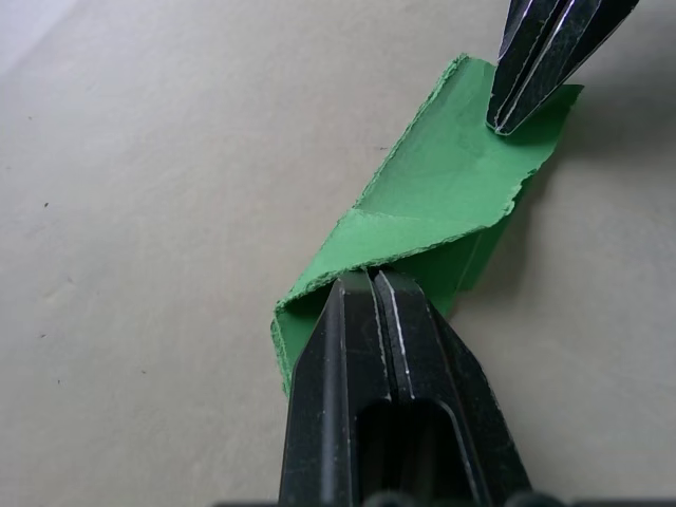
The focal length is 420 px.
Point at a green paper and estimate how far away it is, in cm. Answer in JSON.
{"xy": [435, 206], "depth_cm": 11.6}
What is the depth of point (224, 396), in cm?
9.3
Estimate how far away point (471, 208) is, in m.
0.113
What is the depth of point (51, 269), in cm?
11.0
